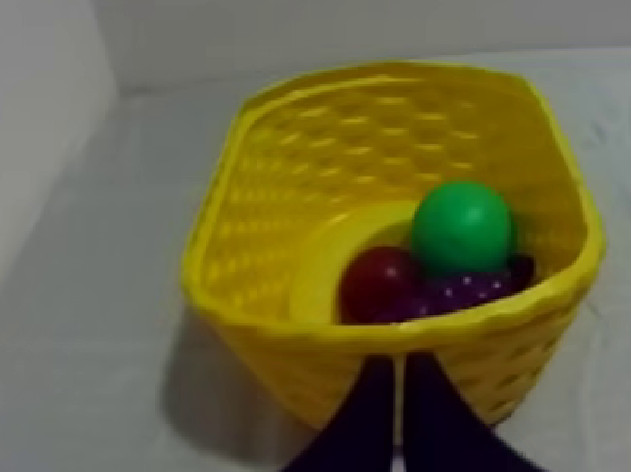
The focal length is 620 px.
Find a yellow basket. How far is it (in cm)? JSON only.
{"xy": [359, 133], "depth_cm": 40.7}
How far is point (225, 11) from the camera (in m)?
0.62
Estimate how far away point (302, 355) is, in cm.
22.6
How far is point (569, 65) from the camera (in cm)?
59.1
